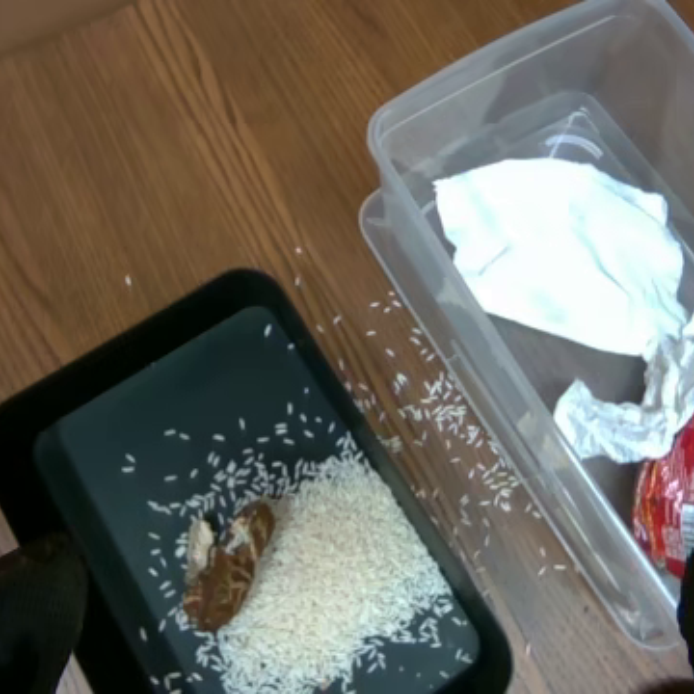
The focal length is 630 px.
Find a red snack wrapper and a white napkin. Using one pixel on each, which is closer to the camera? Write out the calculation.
Red snack wrapper: pixel (677, 507), depth ≈ 34.4 cm
White napkin: pixel (569, 253), depth ≈ 38.9 cm
Comparison: 34.4 < 38.9
Answer: red snack wrapper
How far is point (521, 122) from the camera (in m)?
0.417
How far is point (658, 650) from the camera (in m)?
0.356
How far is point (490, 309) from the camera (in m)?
0.387
